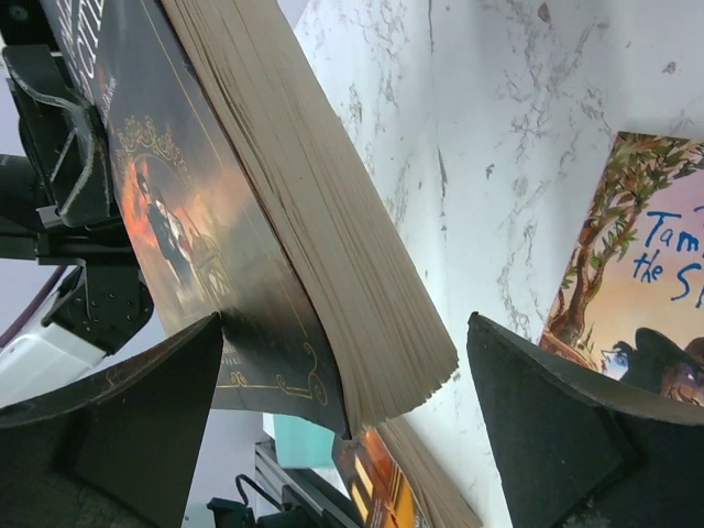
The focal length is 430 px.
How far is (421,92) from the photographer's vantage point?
15.01 inches

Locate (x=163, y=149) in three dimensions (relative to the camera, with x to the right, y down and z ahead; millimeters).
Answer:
(-56, -35, 128)

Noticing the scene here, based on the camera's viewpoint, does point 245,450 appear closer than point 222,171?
No

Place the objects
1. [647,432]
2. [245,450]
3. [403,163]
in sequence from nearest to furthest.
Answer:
[647,432]
[403,163]
[245,450]

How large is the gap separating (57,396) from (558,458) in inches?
3.94

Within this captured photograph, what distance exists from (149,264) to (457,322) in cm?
22.3

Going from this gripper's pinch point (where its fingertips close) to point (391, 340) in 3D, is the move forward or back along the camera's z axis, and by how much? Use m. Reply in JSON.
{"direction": "back", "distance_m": 0.052}

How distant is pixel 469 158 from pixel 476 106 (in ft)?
0.126

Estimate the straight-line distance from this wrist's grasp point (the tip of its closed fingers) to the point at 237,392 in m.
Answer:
0.048

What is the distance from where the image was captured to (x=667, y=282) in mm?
188

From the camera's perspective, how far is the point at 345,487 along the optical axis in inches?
18.12

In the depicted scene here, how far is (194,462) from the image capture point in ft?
0.397

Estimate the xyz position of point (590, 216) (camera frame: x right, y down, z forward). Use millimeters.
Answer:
(128, -26, 227)

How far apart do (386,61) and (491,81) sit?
6.68 inches

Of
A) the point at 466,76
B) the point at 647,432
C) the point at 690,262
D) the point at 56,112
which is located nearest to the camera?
the point at 647,432

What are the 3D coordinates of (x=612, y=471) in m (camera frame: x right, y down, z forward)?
(0.042, 0.033, 0.068)

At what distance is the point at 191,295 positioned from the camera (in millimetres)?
159

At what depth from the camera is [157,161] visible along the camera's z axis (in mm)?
137

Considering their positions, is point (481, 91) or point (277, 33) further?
point (481, 91)

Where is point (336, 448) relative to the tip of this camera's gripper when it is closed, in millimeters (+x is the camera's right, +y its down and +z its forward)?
(-14, 186, 335)

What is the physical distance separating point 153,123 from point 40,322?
27.4 centimetres

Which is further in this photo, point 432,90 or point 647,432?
point 432,90

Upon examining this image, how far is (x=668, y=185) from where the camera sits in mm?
191

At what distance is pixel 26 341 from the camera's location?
0.319 metres

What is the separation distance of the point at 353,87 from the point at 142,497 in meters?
0.495

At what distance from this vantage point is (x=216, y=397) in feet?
0.608

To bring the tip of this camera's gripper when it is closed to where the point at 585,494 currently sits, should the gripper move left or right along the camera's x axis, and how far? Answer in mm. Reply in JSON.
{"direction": "right", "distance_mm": 44}
